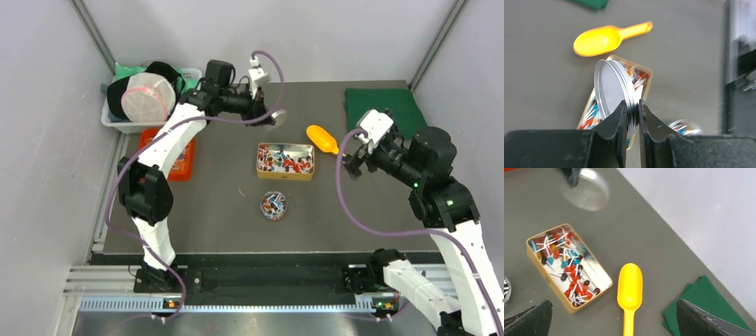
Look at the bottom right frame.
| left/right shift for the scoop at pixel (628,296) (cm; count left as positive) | -2.8 |
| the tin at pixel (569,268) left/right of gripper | left |
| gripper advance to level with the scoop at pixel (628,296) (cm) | 20.2 |
